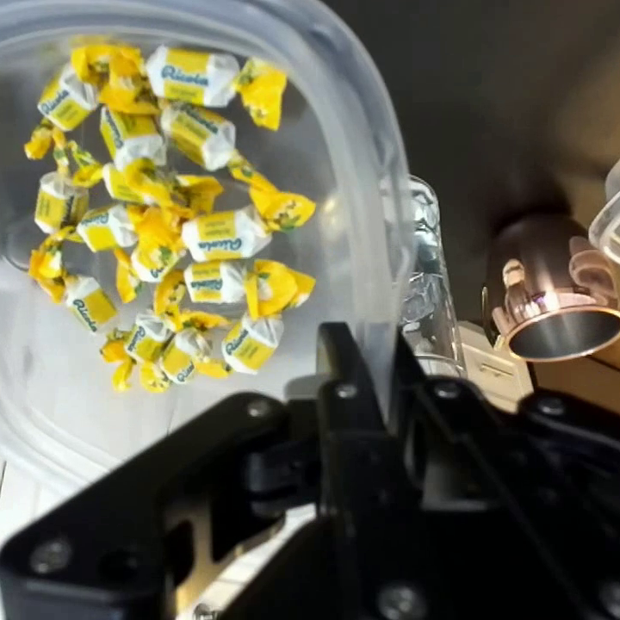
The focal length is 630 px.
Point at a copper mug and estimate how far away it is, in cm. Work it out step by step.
Location: (557, 292)
Edges: (527, 216), (572, 359)
Span in the image = sqrt((572 - 527)^2 + (359 - 216)^2) = 150 px
True span ≈ 12.0 cm
Depth = focal length * true span / span in the image = 630 * 12.0 / 150 = 50.4 cm
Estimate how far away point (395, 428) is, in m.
0.141
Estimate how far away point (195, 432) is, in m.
0.113
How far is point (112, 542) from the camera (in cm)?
8.7
